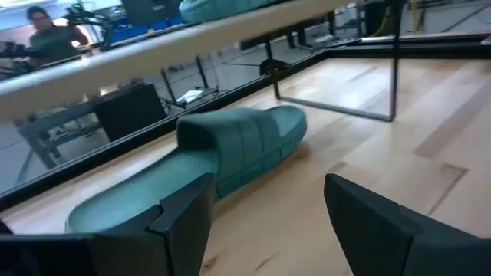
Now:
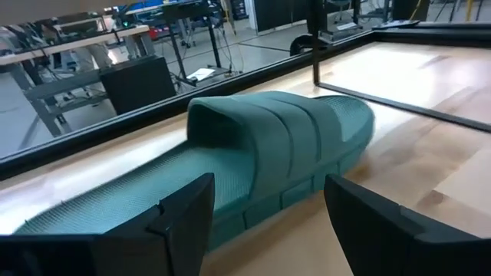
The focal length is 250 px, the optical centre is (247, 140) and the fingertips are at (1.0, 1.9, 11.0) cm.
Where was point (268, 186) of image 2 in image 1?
[229, 169]
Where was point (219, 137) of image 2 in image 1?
[200, 144]
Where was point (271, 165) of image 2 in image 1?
[231, 157]
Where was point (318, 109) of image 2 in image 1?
[261, 118]
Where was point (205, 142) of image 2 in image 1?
[191, 147]
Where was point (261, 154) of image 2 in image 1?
[222, 151]
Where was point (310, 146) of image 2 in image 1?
[257, 142]
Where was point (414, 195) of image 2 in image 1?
[328, 166]
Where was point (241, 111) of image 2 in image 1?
[213, 124]
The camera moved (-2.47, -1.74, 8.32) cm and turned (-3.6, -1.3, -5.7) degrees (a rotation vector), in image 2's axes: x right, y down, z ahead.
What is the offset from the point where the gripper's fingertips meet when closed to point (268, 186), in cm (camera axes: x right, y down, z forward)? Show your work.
Same point in image 1: (229, 169)
Lens distortion: small
Without the rotation = (229, 169) rotated by (3.6, 1.3, 5.7) degrees = (233, 152)
Disparity in x = 233 − 268 = -35 px
Pixels from centre = 233 − 247 = -14 px
Depth = (focal length × move right − pixels from centre × move ahead) / disparity = (250 × (-2.47) − (-14) × 8.32) / (-35) = (-617.5 − (-116.48)) / (-35) = -501.02 / (-35) = 14.3 cm
Right of the camera = (x − centre x) × depth / focal length = (268 − 247) × 14.3 / 250 = 1.2 cm
Down from the camera = (y − centre y) × depth / focal length = (186 − 140) × 14.3 / 250 = 2.6 cm
From the fingertips = (right, down, depth) − fingertips = (1.2, 2.6, 14.3) − (1.0, 1.9, 11.0) = (0.2, 0.7, 3.3) cm
Is that point where the fingertips would close? no
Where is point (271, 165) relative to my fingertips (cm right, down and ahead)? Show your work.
Same point in image 1: (231, 157)
Lens distortion: small
Without the rotation = (231, 157) rotated by (3.6, 1.3, 5.7) degrees = (236, 140)
Disparity in x = 236 − 271 = -35 px
Pixels from centre = 236 − 247 = -11 px
Depth = (focal length × move right − pixels from centre × move ahead) / disparity = (250 × (-2.47) − (-11) × 8.32) / (-35) = (-617.5 − (-91.52)) / (-35) = -525.98 / (-35) = 15.0 cm
Right of the camera = (x − centre x) × depth / focal length = (271 − 247) × 15.0 / 250 = 1.4 cm
Down from the camera = (y − centre y) × depth / focal length = (165 − 140) × 15.0 / 250 = 1.5 cm
From the fingertips = (right, down, depth) − fingertips = (1.4, 1.5, 15.0) − (1.0, 1.9, 11.0) = (0.4, -0.4, 4.0) cm
Is that point where the fingertips would close? no
